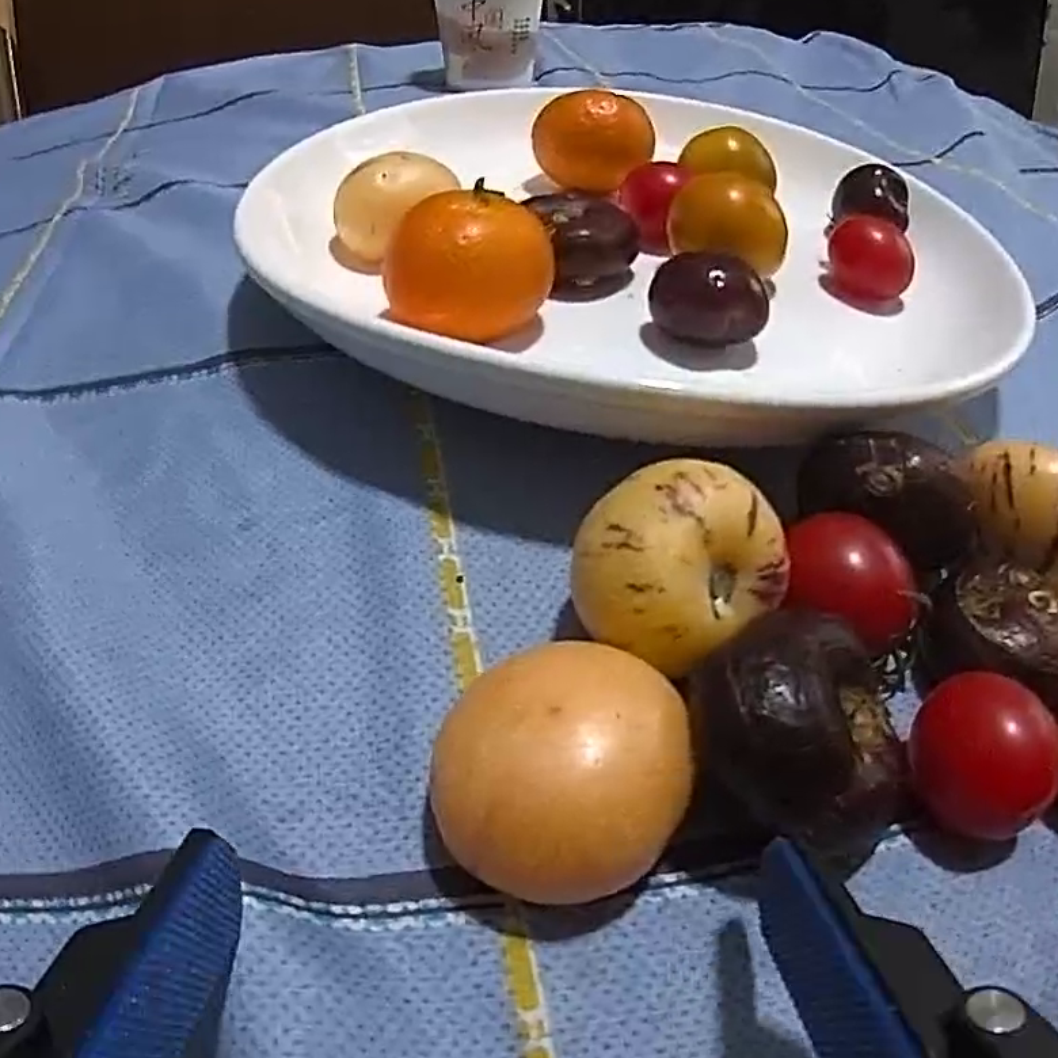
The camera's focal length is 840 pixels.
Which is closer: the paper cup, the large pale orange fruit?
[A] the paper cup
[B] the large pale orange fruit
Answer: B
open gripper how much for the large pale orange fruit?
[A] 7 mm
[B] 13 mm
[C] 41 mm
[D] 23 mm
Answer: C
